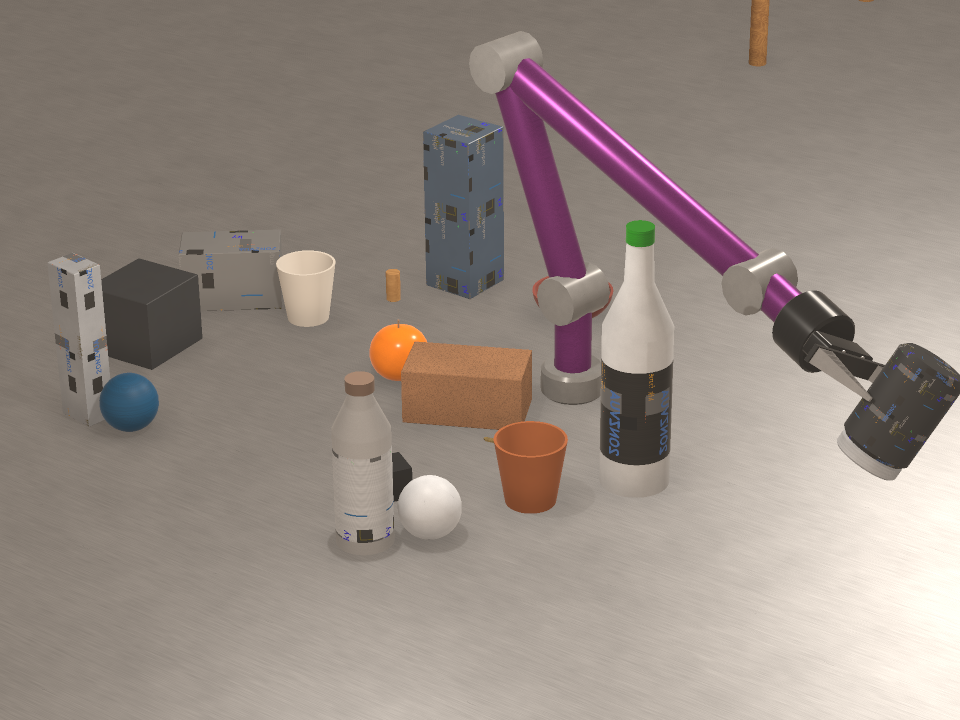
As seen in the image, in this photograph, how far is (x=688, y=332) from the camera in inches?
111.69

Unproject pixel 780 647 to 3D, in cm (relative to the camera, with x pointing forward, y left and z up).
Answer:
(223.4, -28.9, -27.7)

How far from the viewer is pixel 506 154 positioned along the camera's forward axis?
3.35m

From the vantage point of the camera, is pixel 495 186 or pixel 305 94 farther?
pixel 305 94

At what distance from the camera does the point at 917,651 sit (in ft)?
7.30

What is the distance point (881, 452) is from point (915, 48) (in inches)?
61.32

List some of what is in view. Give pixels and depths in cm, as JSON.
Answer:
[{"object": "bottle", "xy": [636, 377], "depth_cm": 242.0}, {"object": "cup", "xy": [306, 286], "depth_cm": 282.5}]

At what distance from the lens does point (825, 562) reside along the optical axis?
2368 mm

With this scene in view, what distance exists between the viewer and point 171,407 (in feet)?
8.78

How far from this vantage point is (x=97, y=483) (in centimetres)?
252.4

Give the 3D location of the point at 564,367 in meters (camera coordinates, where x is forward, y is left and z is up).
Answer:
(2.667, -0.097, -0.009)

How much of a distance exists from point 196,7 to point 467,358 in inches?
59.80

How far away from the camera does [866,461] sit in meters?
2.34

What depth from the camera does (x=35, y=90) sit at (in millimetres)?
3602

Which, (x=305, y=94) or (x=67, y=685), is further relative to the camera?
(x=305, y=94)

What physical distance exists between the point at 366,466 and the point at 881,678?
55.1cm

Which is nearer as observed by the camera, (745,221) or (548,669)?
(548,669)

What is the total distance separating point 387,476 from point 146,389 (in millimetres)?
376
